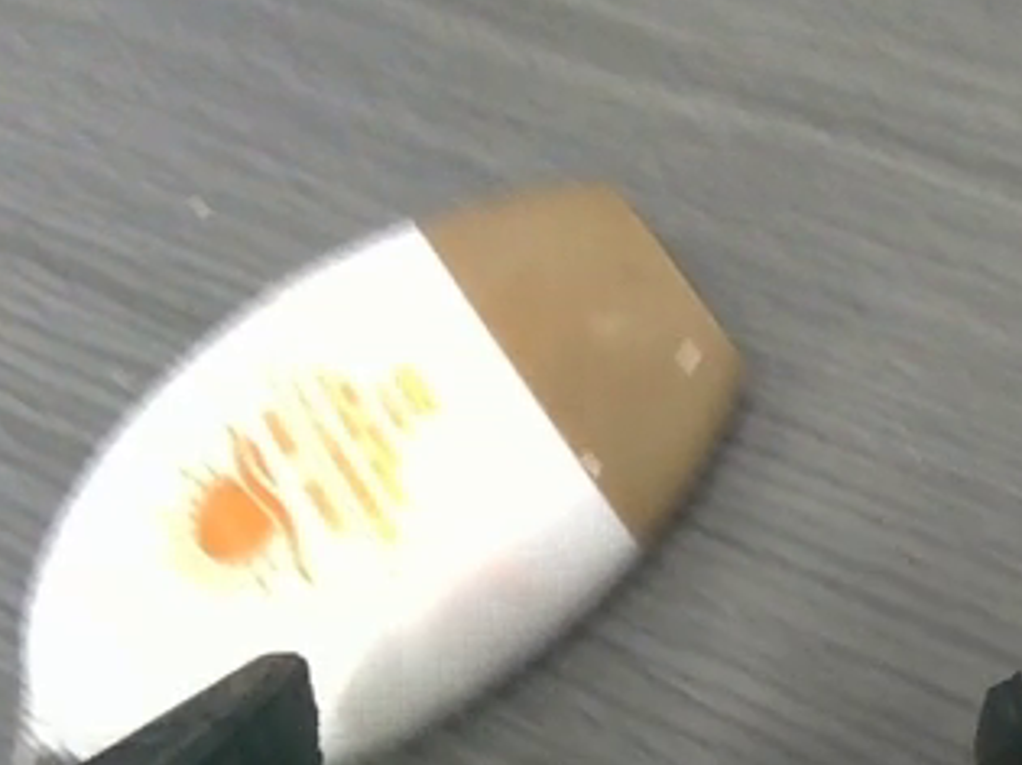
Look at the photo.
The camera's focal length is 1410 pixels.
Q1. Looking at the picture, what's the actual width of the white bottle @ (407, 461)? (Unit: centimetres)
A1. Maybe 6.1 centimetres.

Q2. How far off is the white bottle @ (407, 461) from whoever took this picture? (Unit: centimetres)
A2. Looks like 17.3 centimetres.

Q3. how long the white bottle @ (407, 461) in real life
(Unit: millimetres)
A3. Best guess, 111 millimetres.

